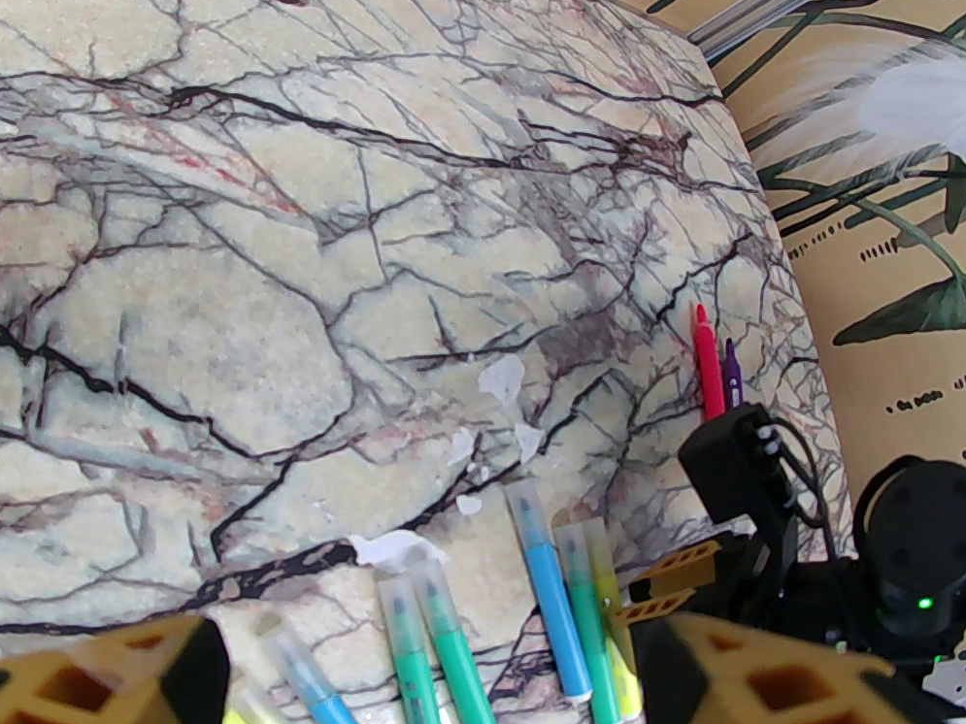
From the gripper, is the red pen seen at [703, 337] toward the left or right edge of the image?
Right.
Would getting the pen cap seen at [521, 495] to the red pen seen at [703, 337] involve moving it closer to the camera or farther from the camera?
Farther.
Compared with the red pen seen at [703, 337], is the blue pen seen at [535, 537] on the right or the left in the picture?
Left.
in this photo, which way does the pen cap seen at [521, 495] have to slide to end up at the red pen seen at [703, 337]: right or left?
Right.
Along the camera's depth axis, is the red pen seen at [703, 337] farther or closer than the blue pen seen at [535, 537]?
Farther.
Answer down or up: on screen, which way is the red pen seen at [703, 337] from the blue pen seen at [535, 537]?
Up.
With respect to the picture, does the pen cap seen at [521, 495] head down or up to reach the red pen seen at [703, 337]?
Up.
